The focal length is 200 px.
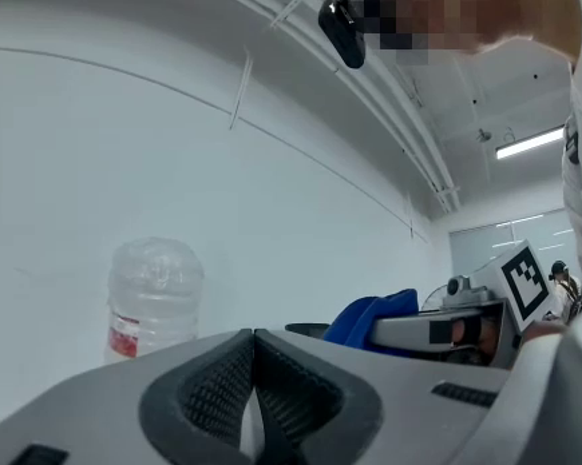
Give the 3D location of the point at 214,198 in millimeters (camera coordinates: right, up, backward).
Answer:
(-317, 146, -797)

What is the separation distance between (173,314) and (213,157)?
69.3 cm

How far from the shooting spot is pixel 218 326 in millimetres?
709

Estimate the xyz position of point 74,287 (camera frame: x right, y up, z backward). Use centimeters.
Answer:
(-66.2, -18.0, -39.6)

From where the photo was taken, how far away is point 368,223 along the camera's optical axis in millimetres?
1656

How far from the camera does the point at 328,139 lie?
1.507 meters

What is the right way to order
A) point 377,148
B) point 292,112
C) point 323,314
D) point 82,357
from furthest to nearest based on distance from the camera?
1. point 377,148
2. point 292,112
3. point 323,314
4. point 82,357

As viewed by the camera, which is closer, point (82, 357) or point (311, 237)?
point (82, 357)

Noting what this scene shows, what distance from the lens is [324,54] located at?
1.072 m

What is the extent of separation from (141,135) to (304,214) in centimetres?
89.4

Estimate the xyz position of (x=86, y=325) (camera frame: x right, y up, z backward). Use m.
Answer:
(-0.621, -0.302, -0.396)

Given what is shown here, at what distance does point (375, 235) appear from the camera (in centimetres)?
169.9

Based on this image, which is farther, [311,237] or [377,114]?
[377,114]

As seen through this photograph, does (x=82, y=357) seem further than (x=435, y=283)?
No

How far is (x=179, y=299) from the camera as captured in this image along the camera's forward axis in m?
0.417

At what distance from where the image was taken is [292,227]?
1065mm

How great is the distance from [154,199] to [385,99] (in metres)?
1.751

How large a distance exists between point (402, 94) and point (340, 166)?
2.531 ft

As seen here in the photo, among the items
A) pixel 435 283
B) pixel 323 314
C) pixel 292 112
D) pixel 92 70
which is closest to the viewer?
pixel 92 70

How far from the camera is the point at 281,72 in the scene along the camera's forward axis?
1316 mm

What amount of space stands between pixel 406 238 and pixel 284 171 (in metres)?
1.825

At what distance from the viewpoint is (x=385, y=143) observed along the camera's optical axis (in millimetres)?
2403

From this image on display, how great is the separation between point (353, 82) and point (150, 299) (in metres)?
1.717
